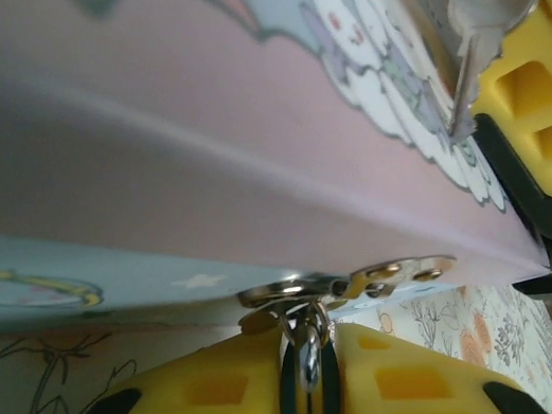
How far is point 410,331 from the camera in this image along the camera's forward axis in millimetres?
197

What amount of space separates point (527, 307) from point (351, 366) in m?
0.445

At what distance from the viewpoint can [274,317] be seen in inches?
3.27

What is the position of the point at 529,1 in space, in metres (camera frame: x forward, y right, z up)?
(0.062, 0.041, 0.033)

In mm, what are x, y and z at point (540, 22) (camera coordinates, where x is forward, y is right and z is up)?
(65, 45, 31)

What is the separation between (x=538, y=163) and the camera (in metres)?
0.084

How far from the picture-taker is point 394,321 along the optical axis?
0.188 metres

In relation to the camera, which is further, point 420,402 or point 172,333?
point 172,333

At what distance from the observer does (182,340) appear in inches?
4.05

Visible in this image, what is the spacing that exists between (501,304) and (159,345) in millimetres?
339

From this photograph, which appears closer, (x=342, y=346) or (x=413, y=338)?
(x=342, y=346)

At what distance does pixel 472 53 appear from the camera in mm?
70

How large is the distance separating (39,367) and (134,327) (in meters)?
0.019

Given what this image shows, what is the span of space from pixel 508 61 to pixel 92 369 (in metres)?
0.100

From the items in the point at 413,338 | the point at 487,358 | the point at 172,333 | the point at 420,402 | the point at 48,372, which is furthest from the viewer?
the point at 487,358

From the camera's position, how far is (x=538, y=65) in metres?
0.077

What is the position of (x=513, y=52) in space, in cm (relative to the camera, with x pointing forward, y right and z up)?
(7.1, 4.3, 2.8)

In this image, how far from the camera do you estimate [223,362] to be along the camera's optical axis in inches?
2.92

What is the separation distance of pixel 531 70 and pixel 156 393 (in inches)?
3.58

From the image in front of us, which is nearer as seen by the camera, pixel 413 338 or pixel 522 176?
pixel 522 176

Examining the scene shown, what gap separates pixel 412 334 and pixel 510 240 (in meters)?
0.133

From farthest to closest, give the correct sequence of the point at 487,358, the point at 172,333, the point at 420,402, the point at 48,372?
1. the point at 487,358
2. the point at 172,333
3. the point at 48,372
4. the point at 420,402

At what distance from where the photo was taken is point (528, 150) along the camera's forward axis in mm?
83
